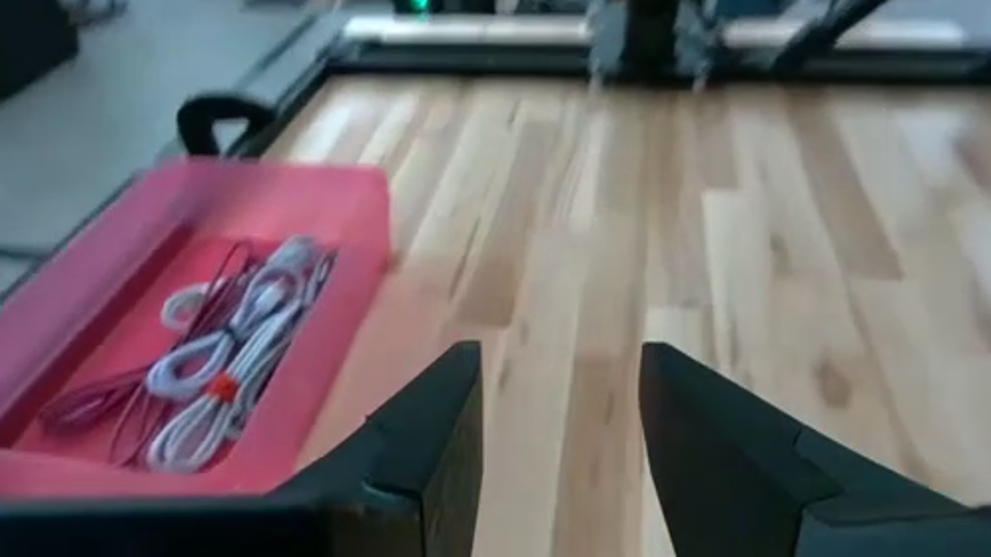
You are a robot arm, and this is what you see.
Q1. Check whether the pink tray located at (72, 330) sits less than 0.2 m away from the jaw tips.
A) Yes
B) No
A1. B

